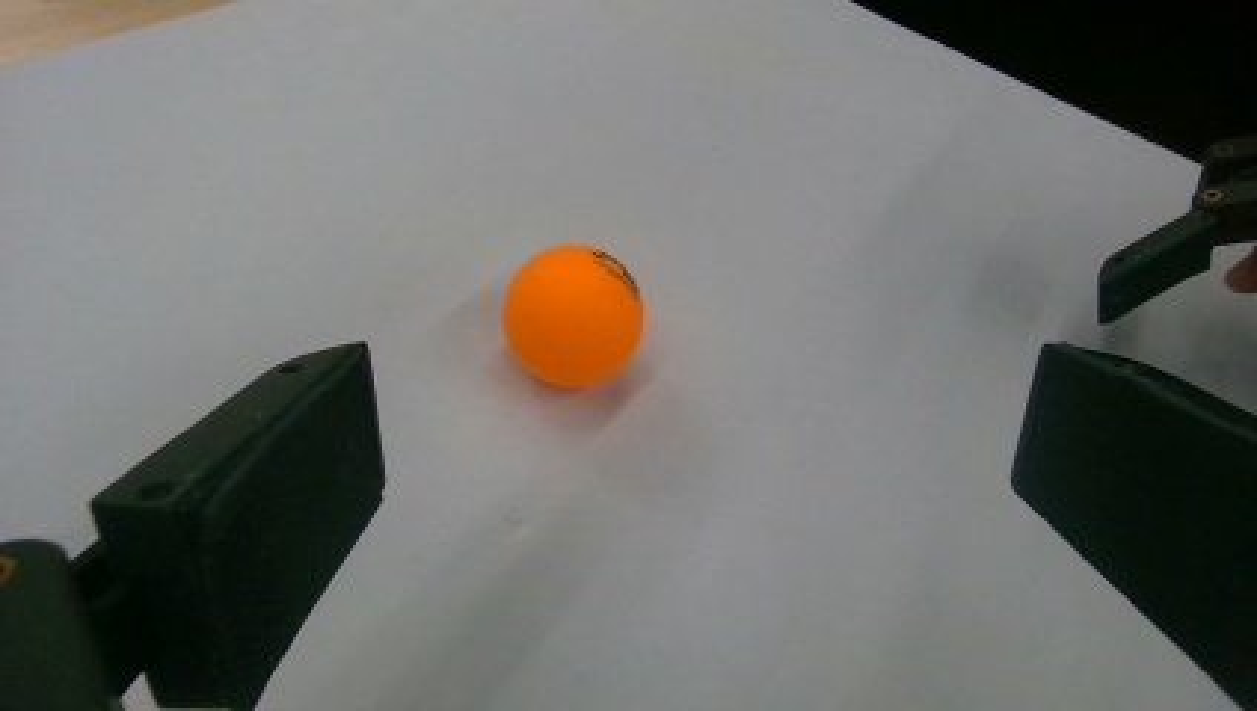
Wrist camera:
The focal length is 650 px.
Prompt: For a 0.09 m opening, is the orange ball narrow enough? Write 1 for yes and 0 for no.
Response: 1

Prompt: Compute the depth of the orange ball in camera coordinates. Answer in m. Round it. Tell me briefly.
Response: The depth of the orange ball is 0.17 m.

